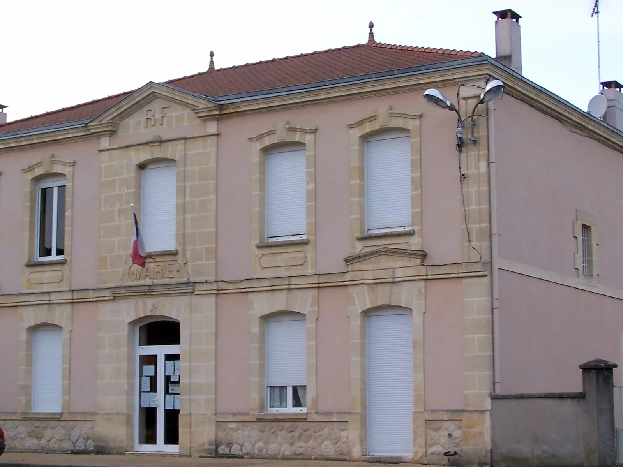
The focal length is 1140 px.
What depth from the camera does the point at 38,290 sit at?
78.9 ft

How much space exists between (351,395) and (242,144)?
17.7 ft

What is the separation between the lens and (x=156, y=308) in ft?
73.9

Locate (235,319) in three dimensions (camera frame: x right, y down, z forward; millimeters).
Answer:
(-1455, 1649, 21756)

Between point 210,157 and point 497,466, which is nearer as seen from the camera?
point 497,466

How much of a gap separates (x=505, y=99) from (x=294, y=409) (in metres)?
6.85

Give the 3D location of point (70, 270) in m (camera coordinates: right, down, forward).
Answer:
(-5.05, 0.78, 23.75)

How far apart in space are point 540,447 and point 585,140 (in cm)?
778

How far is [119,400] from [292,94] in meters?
7.02

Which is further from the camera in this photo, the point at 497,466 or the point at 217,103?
the point at 217,103

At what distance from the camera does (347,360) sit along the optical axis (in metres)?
20.4

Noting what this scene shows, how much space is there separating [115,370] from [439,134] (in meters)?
8.17

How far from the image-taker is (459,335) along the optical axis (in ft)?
63.4

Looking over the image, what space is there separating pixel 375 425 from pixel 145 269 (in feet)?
19.2

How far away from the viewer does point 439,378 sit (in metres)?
19.4

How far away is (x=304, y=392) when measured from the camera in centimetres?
2106

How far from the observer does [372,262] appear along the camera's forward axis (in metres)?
20.3

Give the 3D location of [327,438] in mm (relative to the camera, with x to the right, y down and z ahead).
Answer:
(292, 3662, 20334)

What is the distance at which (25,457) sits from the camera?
72.3 ft

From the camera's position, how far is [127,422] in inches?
887
